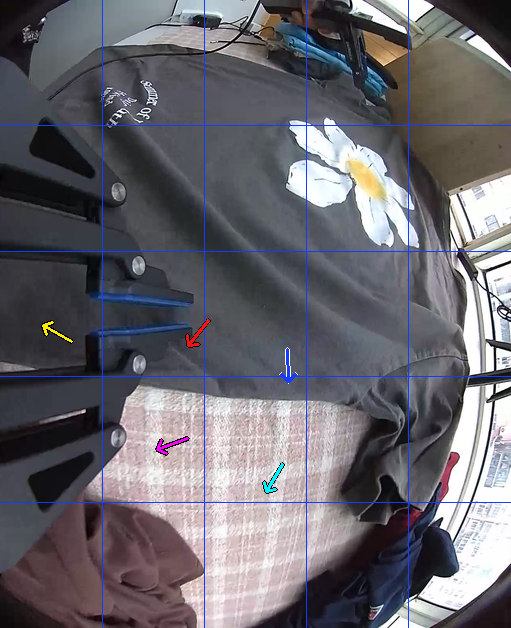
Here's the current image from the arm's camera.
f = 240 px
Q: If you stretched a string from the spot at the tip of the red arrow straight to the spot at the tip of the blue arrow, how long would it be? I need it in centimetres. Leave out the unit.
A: 6.9
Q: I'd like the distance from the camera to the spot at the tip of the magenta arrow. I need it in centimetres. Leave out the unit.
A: 12.4
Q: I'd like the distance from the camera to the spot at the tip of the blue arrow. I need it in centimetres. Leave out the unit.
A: 15.4
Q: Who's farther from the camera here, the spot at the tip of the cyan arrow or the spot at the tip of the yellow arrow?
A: spot at the tip of the cyan arrow
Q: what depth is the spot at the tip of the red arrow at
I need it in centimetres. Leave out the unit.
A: 13.6
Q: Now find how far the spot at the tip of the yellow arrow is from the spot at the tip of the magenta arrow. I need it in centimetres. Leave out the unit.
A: 10.2
